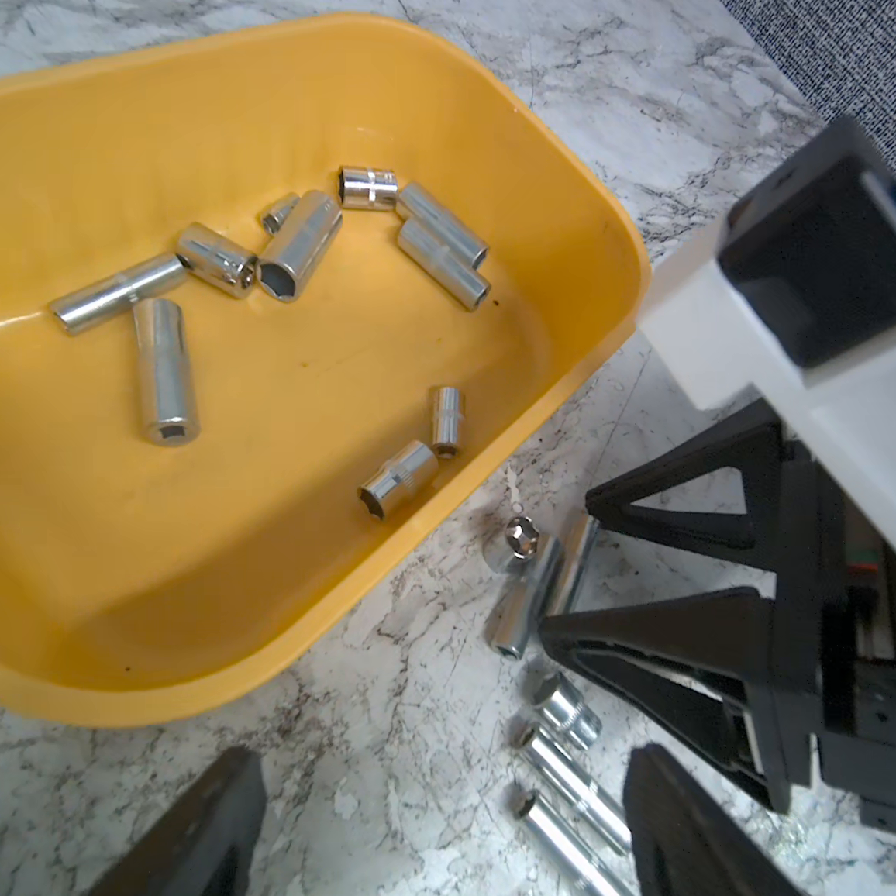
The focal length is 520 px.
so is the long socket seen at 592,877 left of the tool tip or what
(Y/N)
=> N
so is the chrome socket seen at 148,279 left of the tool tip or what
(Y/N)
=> Y
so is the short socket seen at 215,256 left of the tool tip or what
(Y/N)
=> Y
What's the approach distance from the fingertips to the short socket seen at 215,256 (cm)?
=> Close to 14.3 centimetres.
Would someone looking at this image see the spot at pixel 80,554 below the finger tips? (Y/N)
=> N.
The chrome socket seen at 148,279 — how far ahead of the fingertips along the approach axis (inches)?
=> Something like 5.2 inches.
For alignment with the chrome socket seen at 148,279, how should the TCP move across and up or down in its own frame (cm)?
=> You'd move 10.2 centimetres left and 6.2 centimetres up.
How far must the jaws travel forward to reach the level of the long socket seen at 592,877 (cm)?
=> Roughly 2.7 centimetres.
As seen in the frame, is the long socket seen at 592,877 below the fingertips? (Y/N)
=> Y.
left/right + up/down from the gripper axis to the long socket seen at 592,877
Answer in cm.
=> It's 4.7 centimetres right and 8.5 centimetres down in the gripper's frame.
